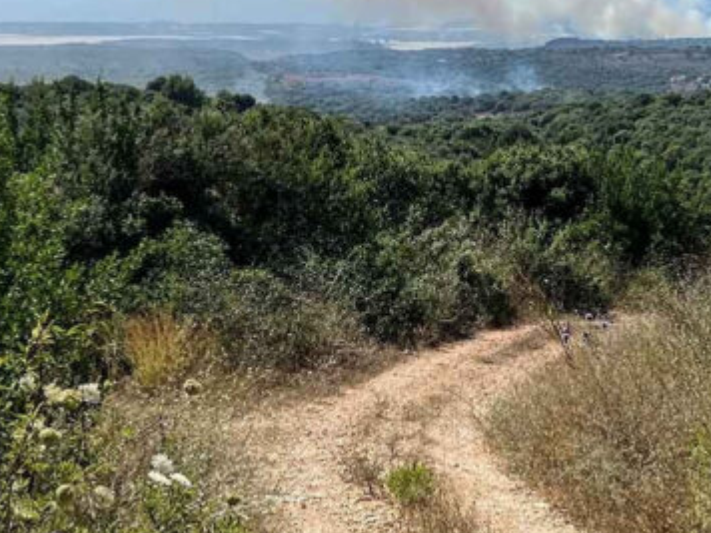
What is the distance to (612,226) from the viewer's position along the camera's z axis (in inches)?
615

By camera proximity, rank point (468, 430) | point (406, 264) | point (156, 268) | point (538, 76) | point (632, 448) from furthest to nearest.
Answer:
point (538, 76) → point (406, 264) → point (156, 268) → point (468, 430) → point (632, 448)

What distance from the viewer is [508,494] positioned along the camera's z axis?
6.60m

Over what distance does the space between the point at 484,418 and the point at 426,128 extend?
3262cm

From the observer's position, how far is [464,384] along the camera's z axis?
9886 millimetres

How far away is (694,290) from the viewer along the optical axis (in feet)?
31.5

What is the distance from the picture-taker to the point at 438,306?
11.9 meters

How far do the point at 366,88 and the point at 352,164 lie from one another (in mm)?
53989

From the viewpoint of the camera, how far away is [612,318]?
41.4ft

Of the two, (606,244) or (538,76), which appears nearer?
(606,244)

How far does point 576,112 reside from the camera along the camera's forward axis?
4923 centimetres

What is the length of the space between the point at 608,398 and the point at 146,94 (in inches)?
680

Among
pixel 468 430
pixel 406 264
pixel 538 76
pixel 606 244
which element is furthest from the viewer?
pixel 538 76

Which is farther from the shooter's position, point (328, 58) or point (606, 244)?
point (328, 58)

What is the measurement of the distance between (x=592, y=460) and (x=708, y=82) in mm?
66602

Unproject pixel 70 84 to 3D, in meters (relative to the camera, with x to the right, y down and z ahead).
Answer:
(-4.86, -3.11, 17.06)

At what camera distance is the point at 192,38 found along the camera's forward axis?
252 ft

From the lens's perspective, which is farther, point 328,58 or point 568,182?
point 328,58

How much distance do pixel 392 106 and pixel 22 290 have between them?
184 ft

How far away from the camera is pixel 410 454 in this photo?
24.3ft

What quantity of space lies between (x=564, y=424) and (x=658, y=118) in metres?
39.9

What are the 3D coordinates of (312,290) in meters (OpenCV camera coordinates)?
(-0.48, 0.26, 11.17)

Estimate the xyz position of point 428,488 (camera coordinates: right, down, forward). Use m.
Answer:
(0.44, 1.35, 6.15)
